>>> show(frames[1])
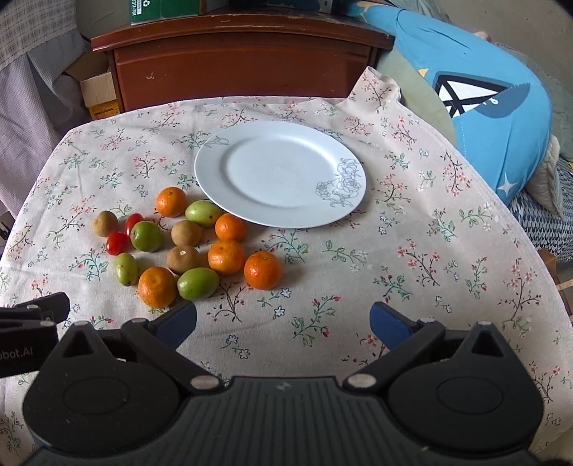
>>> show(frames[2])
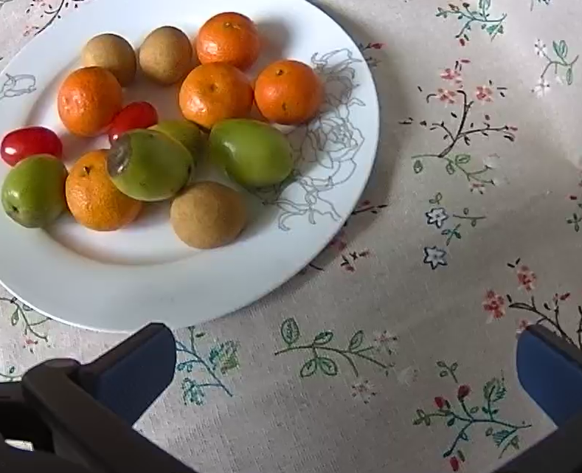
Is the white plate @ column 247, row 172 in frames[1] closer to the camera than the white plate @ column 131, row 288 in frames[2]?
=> no
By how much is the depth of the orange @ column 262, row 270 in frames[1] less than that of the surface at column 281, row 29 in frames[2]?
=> 0.056 m
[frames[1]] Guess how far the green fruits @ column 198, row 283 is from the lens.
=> 0.204 m
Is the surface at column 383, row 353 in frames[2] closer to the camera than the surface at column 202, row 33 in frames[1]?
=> yes
